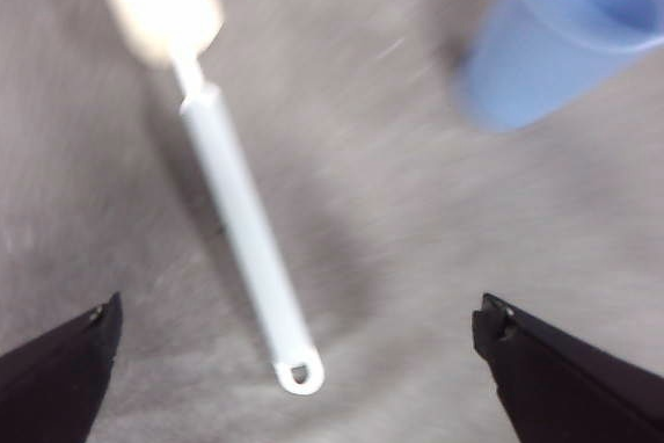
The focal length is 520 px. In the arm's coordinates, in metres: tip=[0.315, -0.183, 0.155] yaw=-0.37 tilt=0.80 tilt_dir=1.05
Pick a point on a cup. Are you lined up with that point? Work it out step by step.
Cup: at (559, 28)
Going straight down, the gripper lands at: (258, 380)
Offset right in the image ≈ 0.130 m
Offset up in the image ≈ 0.150 m
Image right, in the arm's axes = (cos(yaw), sin(yaw)) = (cos(-0.37), sin(-0.37)) = (0.932, -0.362)
Image up, in the arm's axes = (-sin(yaw), cos(yaw)) = (0.362, 0.932)
Move = offset right · image right + offset up · image up = 0.130 · (0.932, -0.362) + 0.150 · (0.362, 0.932) = (0.175, 0.093) m
New position = tip + move = (0.315, -0.183) + (0.175, 0.093) = (0.490, -0.090) m
Length of the move = √(0.175² + 0.093²) = 0.198 m
Lined up (within 0.02 m)? 0.198 ≥ 0.02, so no
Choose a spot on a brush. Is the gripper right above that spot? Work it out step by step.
Brush: at (242, 207)
Going straight down, the gripper lands at: (258, 380)
Offset right in the image ≈ -0.012 m
Offset up in the image ≈ 0.089 m
Image right, in the arm's axes = (cos(yaw), sin(yaw)) = (cos(-0.37), sin(-0.37)) = (0.932, -0.362)
Image up, in the arm's axes = (-sin(yaw), cos(yaw)) = (0.362, 0.932)
Move = offset right · image right + offset up · image up = -0.012 · (0.932, -0.362) + 0.089 · (0.362, 0.932) = (0.021, 0.087) m
New position = tip + move = (0.315, -0.183) + (0.021, 0.087) = (0.336, -0.096) m
Length of the move = √(0.021² + 0.087²) = 0.089 m
Lined up (within 0.02 m)? 0.089 ≥ 0.02, so no
